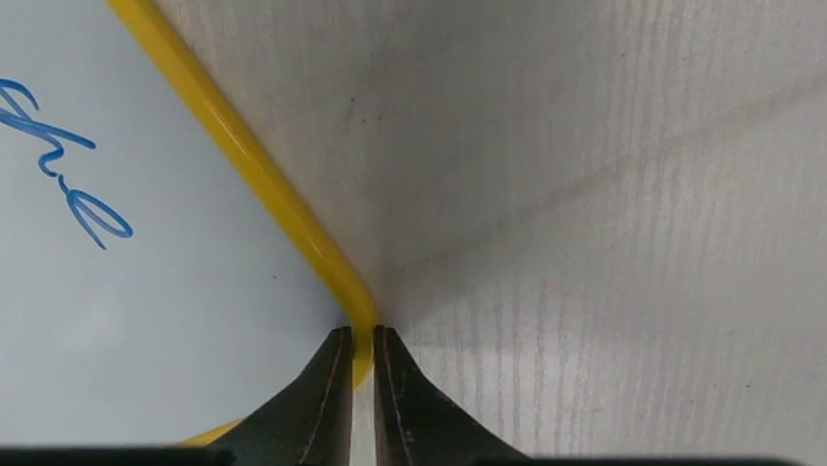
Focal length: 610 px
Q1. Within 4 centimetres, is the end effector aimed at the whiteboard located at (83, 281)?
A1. no

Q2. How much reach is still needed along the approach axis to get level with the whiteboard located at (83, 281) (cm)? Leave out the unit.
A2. 2.1

